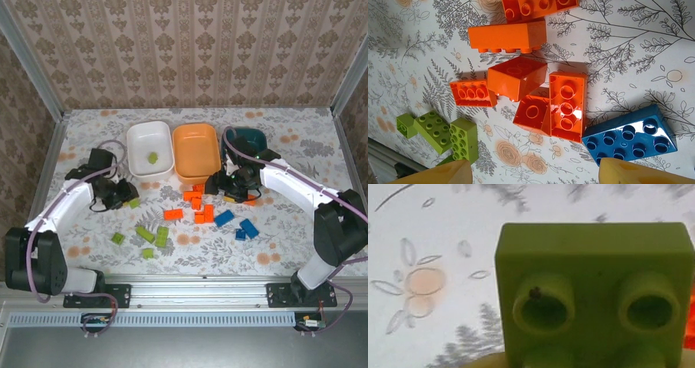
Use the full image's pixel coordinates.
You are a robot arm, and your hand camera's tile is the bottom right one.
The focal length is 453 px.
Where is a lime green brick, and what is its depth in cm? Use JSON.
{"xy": [598, 282], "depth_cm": 7.7}
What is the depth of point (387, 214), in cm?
15.0
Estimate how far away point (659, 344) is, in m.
0.083
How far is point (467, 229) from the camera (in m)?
0.164
